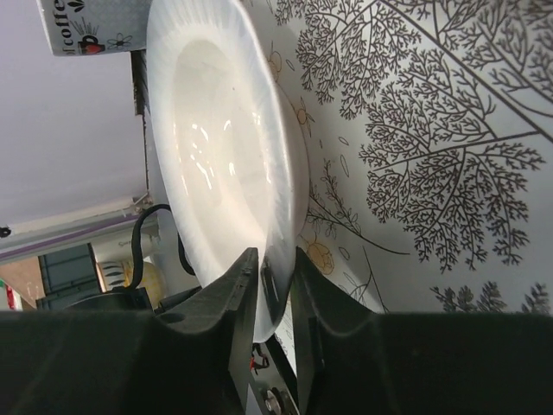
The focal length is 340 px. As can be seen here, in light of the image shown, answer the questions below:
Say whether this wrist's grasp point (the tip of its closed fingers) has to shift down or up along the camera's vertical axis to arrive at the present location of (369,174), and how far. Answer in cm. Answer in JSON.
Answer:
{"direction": "up", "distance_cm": 3.3}

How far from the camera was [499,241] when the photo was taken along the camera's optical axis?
3.51 inches

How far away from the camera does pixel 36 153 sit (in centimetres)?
43.2

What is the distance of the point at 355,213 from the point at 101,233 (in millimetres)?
533

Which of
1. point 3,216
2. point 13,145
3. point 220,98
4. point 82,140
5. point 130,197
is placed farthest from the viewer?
point 130,197

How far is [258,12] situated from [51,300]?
7.611 ft

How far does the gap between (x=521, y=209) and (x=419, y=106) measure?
39mm

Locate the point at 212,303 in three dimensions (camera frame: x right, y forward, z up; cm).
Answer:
(-1.6, 8.5, -2.3)

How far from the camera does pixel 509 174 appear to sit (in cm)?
8.3

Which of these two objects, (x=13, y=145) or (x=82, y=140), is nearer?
(x=13, y=145)

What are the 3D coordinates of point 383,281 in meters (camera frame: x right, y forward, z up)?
(0.041, 0.132, -0.027)

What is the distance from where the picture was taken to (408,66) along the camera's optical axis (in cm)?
10.0

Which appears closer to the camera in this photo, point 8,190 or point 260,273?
point 260,273

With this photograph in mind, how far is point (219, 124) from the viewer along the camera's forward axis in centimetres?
20.2

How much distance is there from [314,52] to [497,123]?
3.02 inches

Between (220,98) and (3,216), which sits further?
(3,216)

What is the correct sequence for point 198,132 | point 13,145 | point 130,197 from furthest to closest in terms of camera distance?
point 130,197, point 13,145, point 198,132

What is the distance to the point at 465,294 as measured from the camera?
0.102 metres

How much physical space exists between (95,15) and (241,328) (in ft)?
0.599

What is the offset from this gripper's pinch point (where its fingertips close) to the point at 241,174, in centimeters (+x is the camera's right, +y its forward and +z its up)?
(-2.0, 5.4, 4.1)

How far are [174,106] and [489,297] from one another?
19.6cm

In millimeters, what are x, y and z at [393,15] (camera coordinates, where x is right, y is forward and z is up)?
(35, 99, 58)

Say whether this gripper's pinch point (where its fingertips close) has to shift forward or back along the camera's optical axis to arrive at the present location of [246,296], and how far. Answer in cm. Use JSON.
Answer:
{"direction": "back", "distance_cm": 4.7}

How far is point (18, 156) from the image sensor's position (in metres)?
0.423

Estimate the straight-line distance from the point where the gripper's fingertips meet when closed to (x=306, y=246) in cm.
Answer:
3.1

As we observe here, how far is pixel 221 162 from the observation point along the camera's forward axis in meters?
0.214

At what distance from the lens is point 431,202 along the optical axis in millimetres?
104
